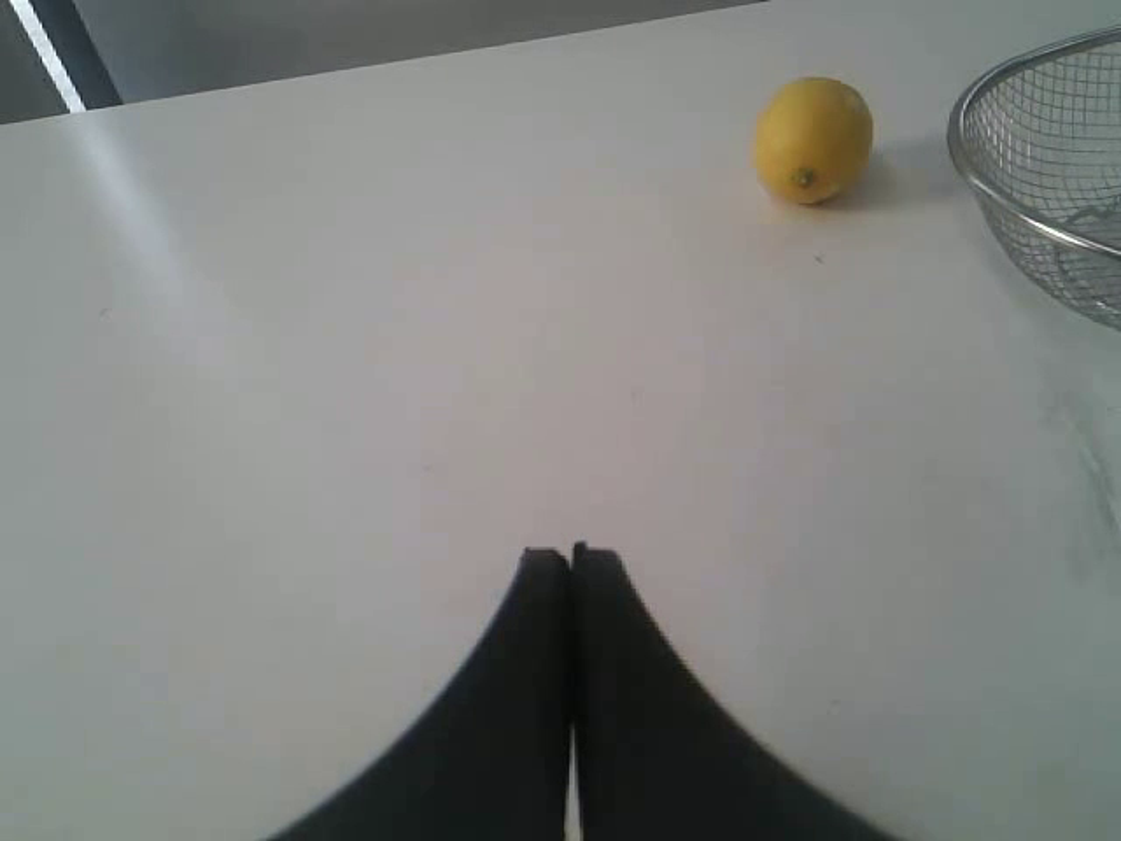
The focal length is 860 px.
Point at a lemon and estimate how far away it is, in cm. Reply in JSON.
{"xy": [815, 127], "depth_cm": 40.1}
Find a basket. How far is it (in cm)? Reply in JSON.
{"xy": [1034, 135], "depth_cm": 39.5}
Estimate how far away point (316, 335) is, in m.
0.41
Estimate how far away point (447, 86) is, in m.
0.63
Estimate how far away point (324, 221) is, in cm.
49.5
